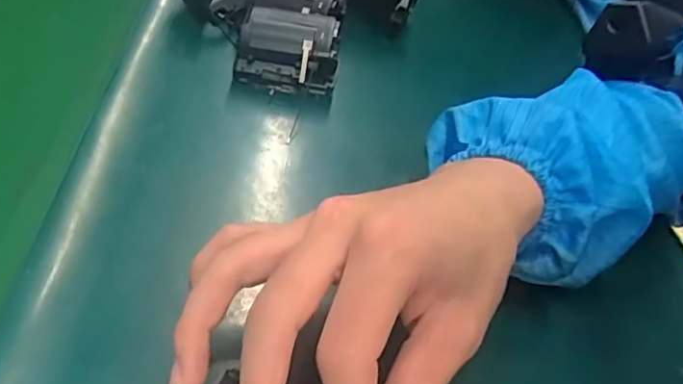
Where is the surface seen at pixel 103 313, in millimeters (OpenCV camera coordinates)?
(-114, 58, 265)

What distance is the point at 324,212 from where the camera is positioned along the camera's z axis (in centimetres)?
22.5

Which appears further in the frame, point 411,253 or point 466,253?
point 466,253

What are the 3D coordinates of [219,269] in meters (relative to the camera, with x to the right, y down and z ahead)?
(-0.047, 0.030, 0.220)

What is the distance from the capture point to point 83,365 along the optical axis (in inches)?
9.71

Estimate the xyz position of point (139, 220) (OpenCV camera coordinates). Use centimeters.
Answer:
(-11.0, 1.6, 30.3)

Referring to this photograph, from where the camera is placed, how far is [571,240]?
29.6 centimetres

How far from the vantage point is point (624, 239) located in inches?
12.10

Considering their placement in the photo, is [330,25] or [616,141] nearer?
[616,141]

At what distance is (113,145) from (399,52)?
0.24 meters

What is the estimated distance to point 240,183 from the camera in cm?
34.2

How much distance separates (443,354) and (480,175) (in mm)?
87

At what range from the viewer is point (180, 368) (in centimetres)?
20.7

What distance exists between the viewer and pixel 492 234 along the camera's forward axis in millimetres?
244

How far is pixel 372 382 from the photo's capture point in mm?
201

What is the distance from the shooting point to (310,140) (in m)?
0.38

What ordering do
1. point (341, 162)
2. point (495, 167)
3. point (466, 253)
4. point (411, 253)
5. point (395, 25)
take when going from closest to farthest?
point (411, 253), point (466, 253), point (495, 167), point (341, 162), point (395, 25)

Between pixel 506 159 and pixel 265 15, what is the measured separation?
0.19 metres

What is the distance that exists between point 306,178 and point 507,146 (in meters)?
0.11

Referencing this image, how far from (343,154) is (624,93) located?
0.15 meters

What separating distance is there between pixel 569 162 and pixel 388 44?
0.23 metres

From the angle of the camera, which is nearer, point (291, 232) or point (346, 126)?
point (291, 232)

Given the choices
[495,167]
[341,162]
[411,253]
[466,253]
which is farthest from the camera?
[341,162]
